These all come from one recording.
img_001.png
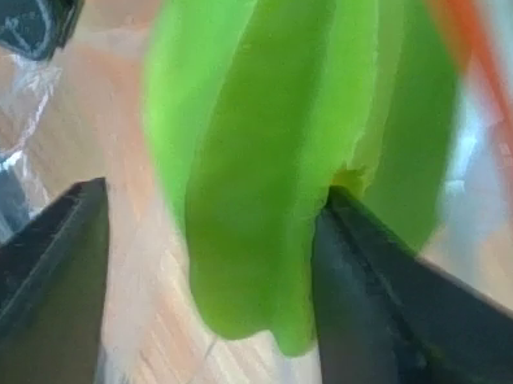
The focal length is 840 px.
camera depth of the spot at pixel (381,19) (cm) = 12.2
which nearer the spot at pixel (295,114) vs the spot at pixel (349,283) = spot at pixel (349,283)
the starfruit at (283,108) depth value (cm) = 12.5
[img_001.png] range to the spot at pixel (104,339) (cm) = 43.3
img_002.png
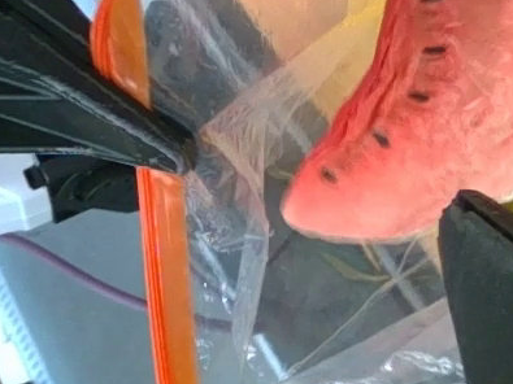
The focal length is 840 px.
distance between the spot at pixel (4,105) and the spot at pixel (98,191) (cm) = 27.2
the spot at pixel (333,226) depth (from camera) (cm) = 22.3
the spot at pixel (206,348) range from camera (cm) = 23.2
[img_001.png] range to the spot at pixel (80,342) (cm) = 11.4
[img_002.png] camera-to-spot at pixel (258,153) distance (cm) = 21.7
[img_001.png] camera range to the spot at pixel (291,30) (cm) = 12.1
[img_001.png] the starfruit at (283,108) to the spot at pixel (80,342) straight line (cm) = 4.4
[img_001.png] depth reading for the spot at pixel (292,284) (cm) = 13.9
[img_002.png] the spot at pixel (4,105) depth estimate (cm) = 21.2
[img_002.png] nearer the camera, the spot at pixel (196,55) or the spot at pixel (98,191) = spot at pixel (196,55)
